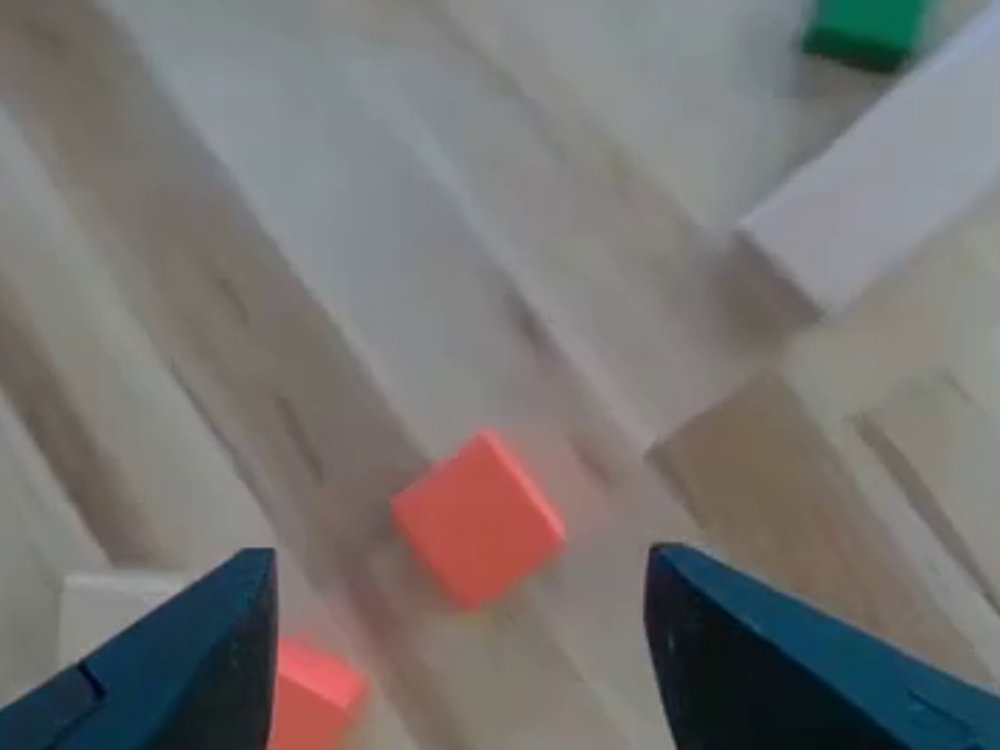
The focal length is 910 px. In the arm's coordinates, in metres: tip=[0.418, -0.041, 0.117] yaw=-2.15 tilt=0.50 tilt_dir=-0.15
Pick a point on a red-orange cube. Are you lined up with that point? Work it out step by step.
Red-orange cube: pixel (476, 518)
Spot straight below the gripper: (527, 548)
Gap right in the image: about -0.012 m
Gap up in the image: about 0.007 m
Image right, in the arm's axes = (cos(yaw), sin(yaw)) = (cos(-2.15), sin(-2.15)) = (-0.547, -0.837)
Image up, in the arm's axes = (-sin(yaw), cos(yaw)) = (0.837, -0.547)
Move = gap right * image right + gap up * image up = -0.012 * (-0.547, -0.837) + 0.007 * (0.837, -0.547) = (0.012, 0.006) m
Goal = tip + move = (0.418, -0.041) + (0.012, 0.006) = (0.430, -0.035) m
Length of the move = sqrt(0.012^2 + 0.006^2) = 0.013 m
Lined up (within 0.02 m)? 0.013 < 0.02, so yes
